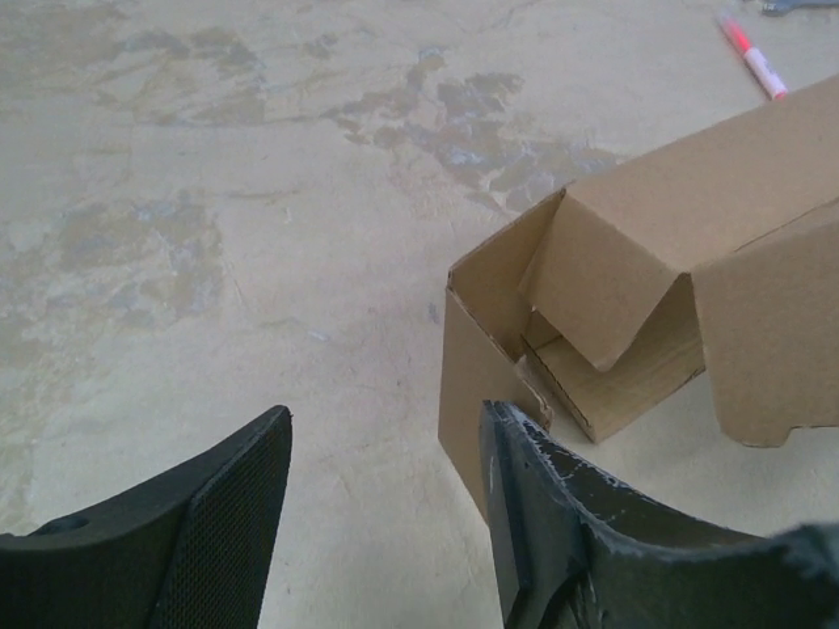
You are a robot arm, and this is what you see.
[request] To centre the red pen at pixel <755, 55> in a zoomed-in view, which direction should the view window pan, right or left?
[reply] Right.
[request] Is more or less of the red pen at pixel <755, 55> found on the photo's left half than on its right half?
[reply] Less.
